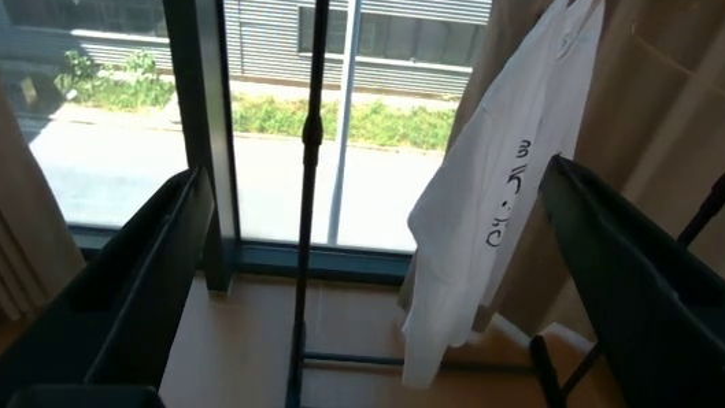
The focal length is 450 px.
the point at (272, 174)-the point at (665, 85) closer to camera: the point at (665, 85)
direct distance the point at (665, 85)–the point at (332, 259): 1.068 metres
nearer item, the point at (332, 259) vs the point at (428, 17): the point at (428, 17)
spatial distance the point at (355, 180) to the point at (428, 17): 0.576 metres
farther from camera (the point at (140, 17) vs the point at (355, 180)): the point at (355, 180)
